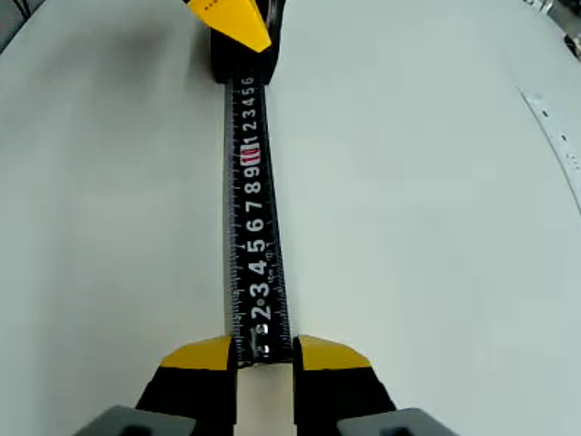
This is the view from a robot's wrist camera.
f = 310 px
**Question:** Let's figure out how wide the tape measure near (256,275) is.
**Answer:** approximately 2.2 centimetres

